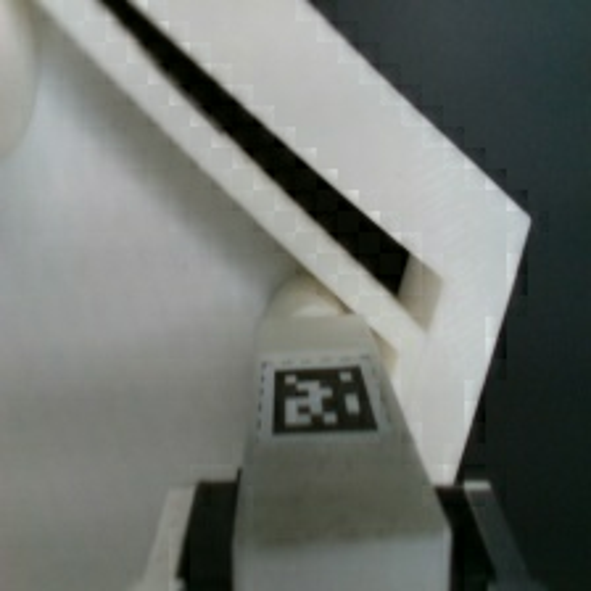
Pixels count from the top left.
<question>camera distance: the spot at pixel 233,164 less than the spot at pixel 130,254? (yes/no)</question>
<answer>Yes.</answer>
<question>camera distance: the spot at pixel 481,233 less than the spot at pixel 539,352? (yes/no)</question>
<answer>Yes.</answer>
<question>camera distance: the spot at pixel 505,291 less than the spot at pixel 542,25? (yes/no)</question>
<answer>Yes.</answer>
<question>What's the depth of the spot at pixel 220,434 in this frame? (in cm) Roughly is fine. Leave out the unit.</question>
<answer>15</answer>
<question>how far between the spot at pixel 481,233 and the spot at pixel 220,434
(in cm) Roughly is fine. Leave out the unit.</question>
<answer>9</answer>
